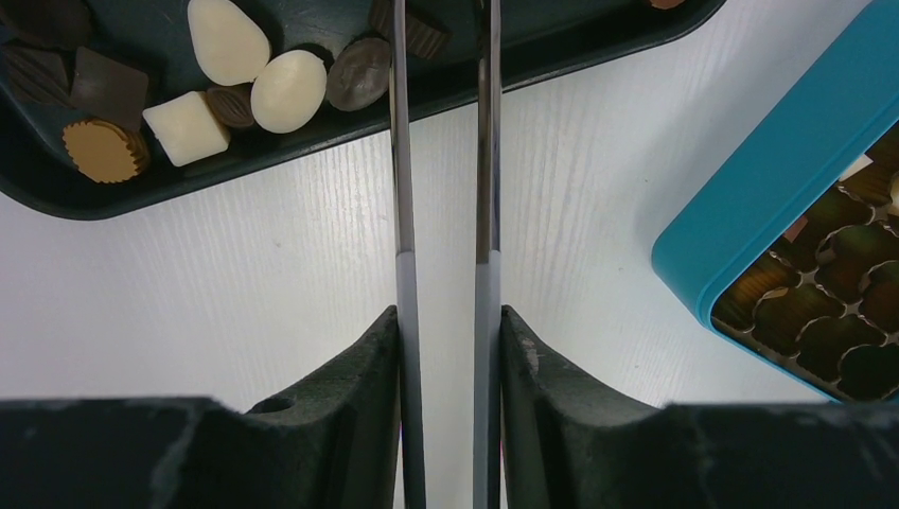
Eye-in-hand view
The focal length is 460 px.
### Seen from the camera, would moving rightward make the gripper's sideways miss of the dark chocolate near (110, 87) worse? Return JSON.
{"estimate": "yes"}

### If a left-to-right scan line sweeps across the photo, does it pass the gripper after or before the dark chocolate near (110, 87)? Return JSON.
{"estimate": "after"}

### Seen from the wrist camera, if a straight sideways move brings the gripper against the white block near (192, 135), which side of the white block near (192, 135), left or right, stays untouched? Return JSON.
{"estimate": "left"}

